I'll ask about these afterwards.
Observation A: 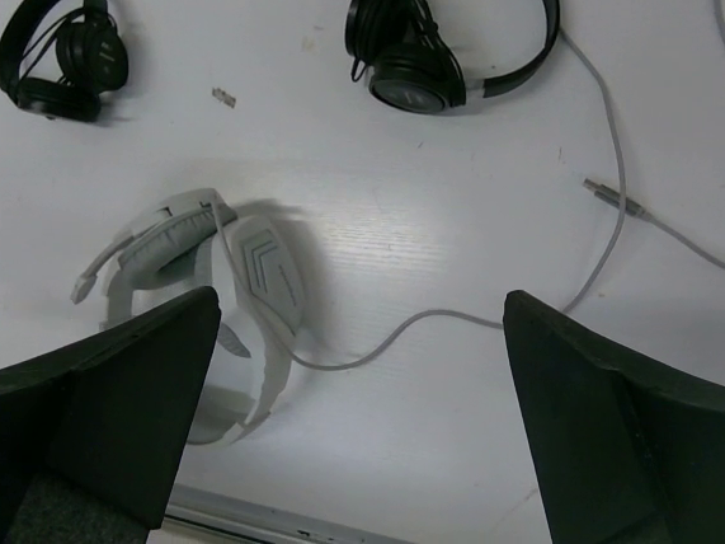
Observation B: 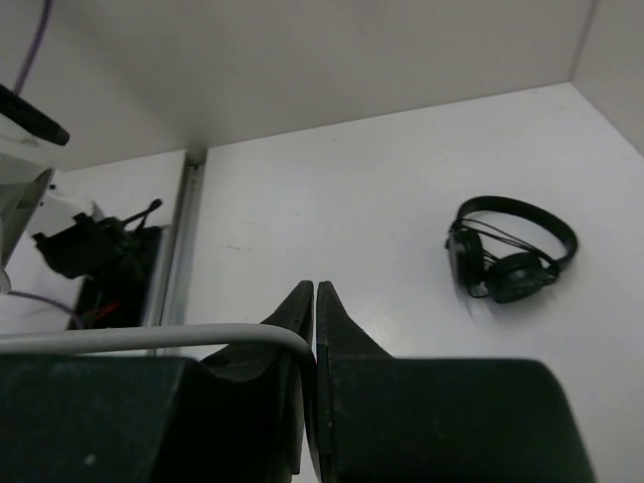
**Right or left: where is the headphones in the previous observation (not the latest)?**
Left.

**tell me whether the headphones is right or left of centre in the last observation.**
Right.

